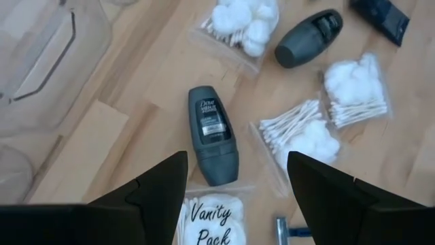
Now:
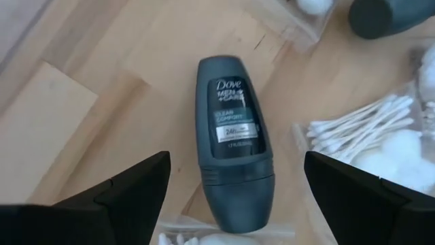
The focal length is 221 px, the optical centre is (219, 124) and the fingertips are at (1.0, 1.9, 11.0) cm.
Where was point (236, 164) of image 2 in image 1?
[215, 146]
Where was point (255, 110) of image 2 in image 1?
[223, 116]
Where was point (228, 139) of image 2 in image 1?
[209, 133]
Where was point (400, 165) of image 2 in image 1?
[316, 142]
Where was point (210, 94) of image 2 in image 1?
[197, 109]
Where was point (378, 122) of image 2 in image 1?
[300, 117]
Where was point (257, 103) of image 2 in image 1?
[225, 111]
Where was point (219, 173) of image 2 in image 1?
[205, 152]
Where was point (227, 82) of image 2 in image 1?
[206, 102]
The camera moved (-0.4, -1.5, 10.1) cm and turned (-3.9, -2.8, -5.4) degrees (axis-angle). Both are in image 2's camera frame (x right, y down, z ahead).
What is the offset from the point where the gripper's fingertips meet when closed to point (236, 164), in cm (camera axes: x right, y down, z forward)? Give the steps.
Match in image 1: (215, 146)
Lens distortion: small
Without the rotation = (215, 146) rotated by (3.9, 2.8, 5.4) degrees = (224, 131)
Shift in y = 131 - 164 = -33 px
Pixels from centre = 131 - 124 = 7 px
Depth = (focal length * move down - pixels from centre * move ahead) / shift = (221 * (-1.5) - 7 * 10.1) / (-33) = (-331.5 - 70.7) / (-33) = -402.2 / (-33) = 12.2 cm
Right of the camera = (x - centre x) * depth / focal length = (236 - 219) * 12.2 / 221 = 0.9 cm
Down from the camera = (y - centre y) * depth / focal length = (164 - 124) * 12.2 / 221 = 2.2 cm
From the fingertips = (right, down, depth) - fingertips = (0.9, 2.2, 12.2) - (1.0, 1.9, 11.0) = (-0.1, 0.3, 1.2) cm
Between the fingers? maybe
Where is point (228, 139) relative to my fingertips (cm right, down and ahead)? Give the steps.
Match in image 1: (209, 133)
Lens distortion: small
Without the rotation = (209, 133) rotated by (3.9, 2.8, 5.4) degrees = (220, 117)
Shift in y = 117 - 139 = -22 px
Pixels from centre = 117 - 124 = -7 px
Depth = (focal length * move down - pixels from centre * move ahead) / shift = (221 * (-1.5) - (-7) * 10.1) / (-22) = (-331.5 - (-70.7)) / (-22) = -260.8 / (-22) = 11.9 cm
Right of the camera = (x - centre x) * depth / focal length = (228 - 219) * 11.9 / 221 = 0.5 cm
Down from the camera = (y - centre y) * depth / focal length = (139 - 124) * 11.9 / 221 = 0.8 cm
From the fingertips = (right, down, depth) - fingertips = (0.5, 0.8, 11.9) - (1.0, 1.9, 11.0) = (-0.5, -1.1, 0.9) cm
Between the fingers? maybe
